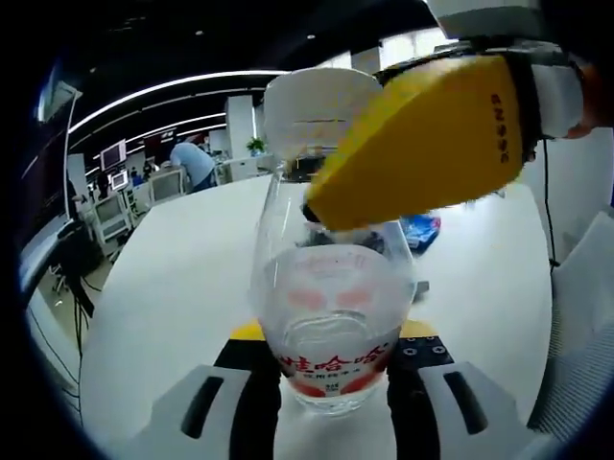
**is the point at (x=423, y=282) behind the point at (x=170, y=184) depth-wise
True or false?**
False

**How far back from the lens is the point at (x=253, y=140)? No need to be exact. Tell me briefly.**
About 335 centimetres from the camera.

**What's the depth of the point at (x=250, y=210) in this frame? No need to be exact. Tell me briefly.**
Roughly 50 centimetres from the viewpoint.

